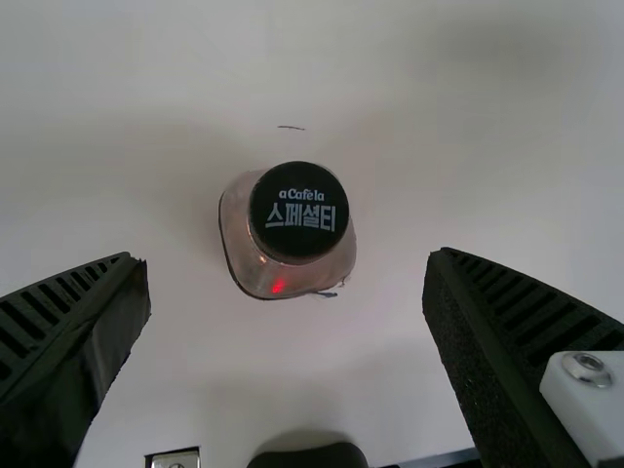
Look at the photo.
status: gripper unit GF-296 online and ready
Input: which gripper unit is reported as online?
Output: GF-296
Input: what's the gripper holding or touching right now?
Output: nothing
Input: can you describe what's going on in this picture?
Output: a bottle with a black cap printed in white korean text stands on a plain pale surface, seen from above. two dark ridged gripper fingers come in from the left and right edges, and a small red light spot shows on the lower part of the bottle. there are a few dark marks on the surface nearby.
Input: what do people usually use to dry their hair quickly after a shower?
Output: a hair dryer
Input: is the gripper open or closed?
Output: open
Input: distance camera the surface at column 530, row 381
[centimeters]
Output: 6.8 centimeters
